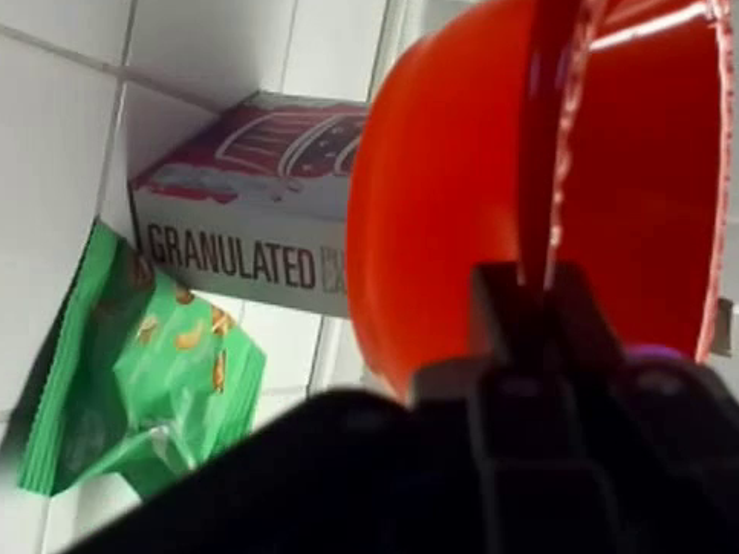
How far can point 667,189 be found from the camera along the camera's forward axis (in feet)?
0.818

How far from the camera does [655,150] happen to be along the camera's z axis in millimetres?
247

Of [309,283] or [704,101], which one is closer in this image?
[704,101]

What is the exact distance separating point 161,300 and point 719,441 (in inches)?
11.03

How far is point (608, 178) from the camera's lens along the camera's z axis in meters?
0.250

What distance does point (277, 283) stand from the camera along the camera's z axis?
36.8 centimetres

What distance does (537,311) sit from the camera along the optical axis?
0.496 feet

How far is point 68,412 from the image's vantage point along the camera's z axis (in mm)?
356

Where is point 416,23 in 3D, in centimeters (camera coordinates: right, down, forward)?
(2.5, -13.6, 59.2)

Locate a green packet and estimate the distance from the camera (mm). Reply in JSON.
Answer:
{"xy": [155, 374], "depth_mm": 374}

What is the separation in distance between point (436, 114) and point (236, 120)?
0.787 feet

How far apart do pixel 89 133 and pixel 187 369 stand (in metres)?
0.090

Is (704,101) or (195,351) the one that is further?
(195,351)

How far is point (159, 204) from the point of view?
37.5 cm

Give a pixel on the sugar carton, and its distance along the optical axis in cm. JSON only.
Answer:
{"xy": [247, 234], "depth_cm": 36.4}

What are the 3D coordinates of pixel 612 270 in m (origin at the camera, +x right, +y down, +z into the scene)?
(0.054, -0.002, 0.250)

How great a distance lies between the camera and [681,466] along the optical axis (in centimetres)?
11.0

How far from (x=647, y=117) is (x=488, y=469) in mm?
157
